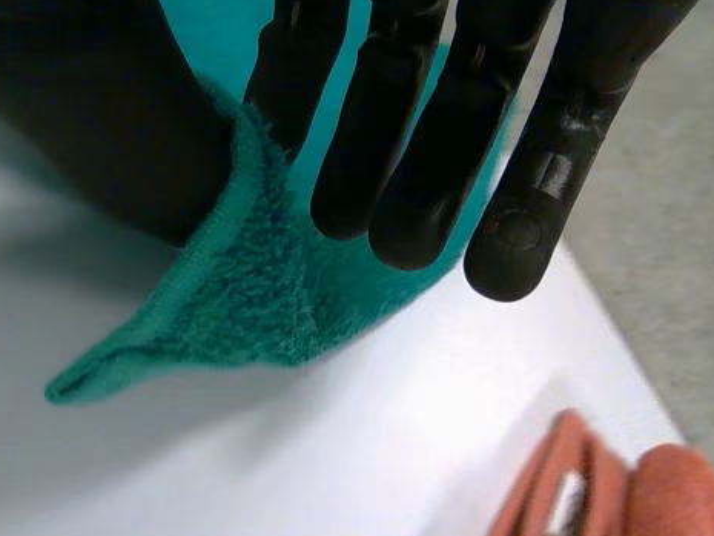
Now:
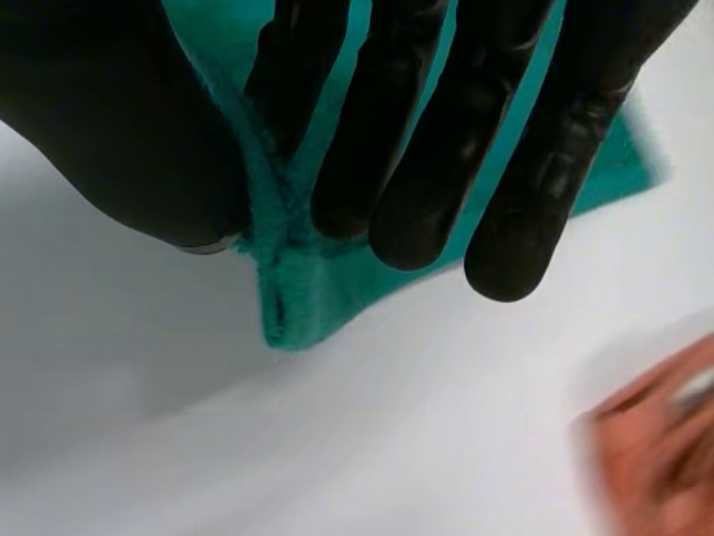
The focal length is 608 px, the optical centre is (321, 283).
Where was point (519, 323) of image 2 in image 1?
[346, 468]
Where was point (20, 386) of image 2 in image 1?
out of view
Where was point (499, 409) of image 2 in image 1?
out of view
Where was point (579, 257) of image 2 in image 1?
[407, 343]
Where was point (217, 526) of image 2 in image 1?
out of view
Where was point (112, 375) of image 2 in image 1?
out of view
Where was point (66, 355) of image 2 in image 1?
out of view
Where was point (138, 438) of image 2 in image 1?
out of view
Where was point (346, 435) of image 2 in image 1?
out of view
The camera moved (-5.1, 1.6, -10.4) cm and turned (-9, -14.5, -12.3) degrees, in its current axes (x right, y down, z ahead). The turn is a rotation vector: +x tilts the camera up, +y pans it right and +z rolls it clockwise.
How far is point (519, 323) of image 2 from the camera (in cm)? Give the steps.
Same point in image 1: (346, 468)
Lens distortion: small
Without the rotation = (346, 468) rotated by (9, 14.5, 12.3) degrees = (470, 390)
Disparity in y = 390 - 323 = 67 px
Pixels from centre = 390 - 283 = 107 px
Depth = (focal length * move down - pixels from centre * move ahead) / disparity = (608 * 1.6 - 107 * (-10.4)) / 67 = (972.8 - (-1112.8)) / 67 = 2085.6 / 67 = 31.1 cm
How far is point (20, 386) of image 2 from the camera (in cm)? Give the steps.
Same point in image 1: out of view, so can't triangulate
Estimated depth ~ 17.4 cm
